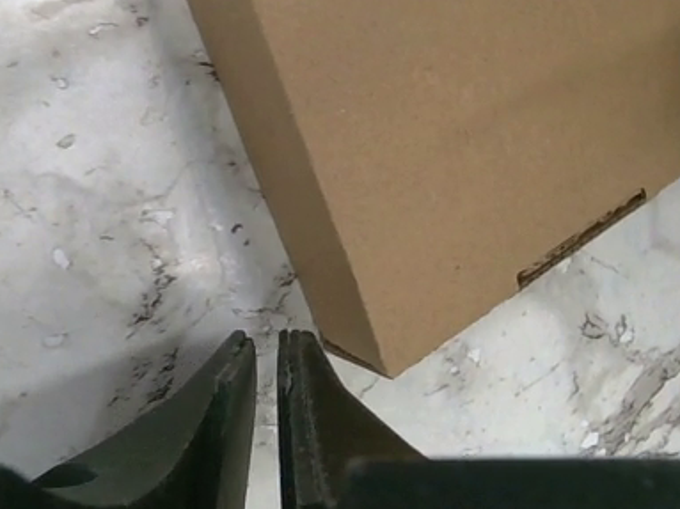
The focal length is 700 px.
Q: Does the surface at (625, 373) appear closer to the camera than the surface at (16, 311) in this picture?
A) No B) Yes
A: A)
Q: Figure out whether the surface at (340, 64) or the surface at (398, 408) is nearer the camera.
A) the surface at (340, 64) B) the surface at (398, 408)
A: A)
Q: Depth estimate for the surface at (34, 321), please.
A) 13.9 centimeters B) 8.2 centimeters C) 4.8 centimeters
A: A)
Q: Guess how far the surface at (15, 344) is from the lens.
A) 26.3 centimeters B) 13.7 centimeters
A: B)
